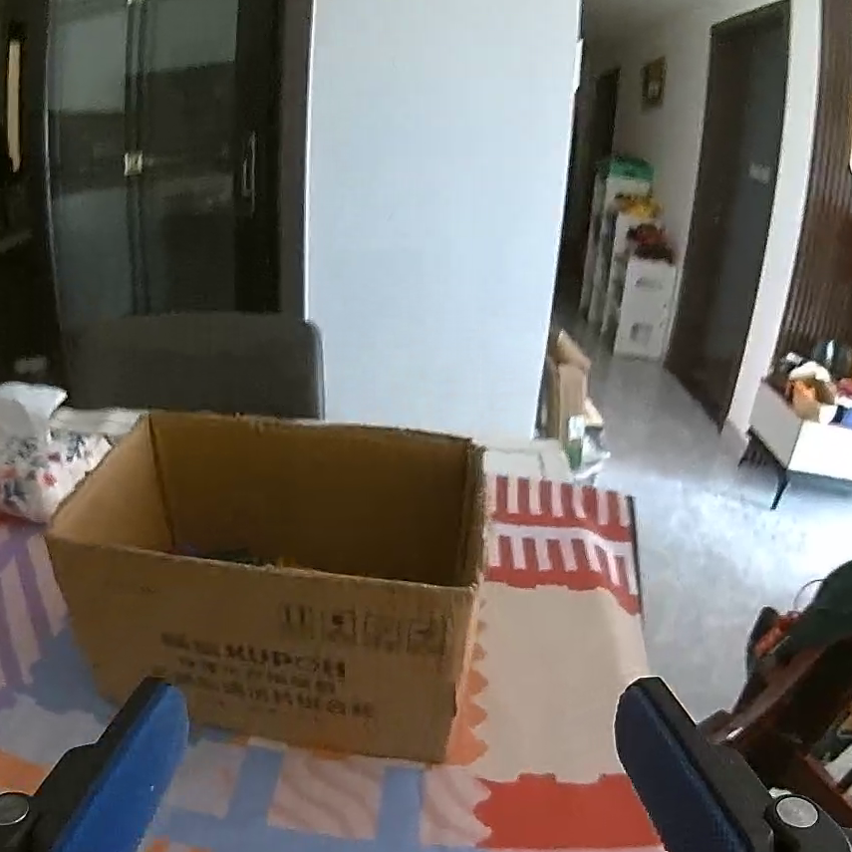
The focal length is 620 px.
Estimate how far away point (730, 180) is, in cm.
257.7
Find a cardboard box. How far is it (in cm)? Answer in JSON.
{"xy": [334, 643], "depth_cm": 29.9}
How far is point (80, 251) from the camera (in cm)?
148.2
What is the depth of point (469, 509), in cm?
39.3
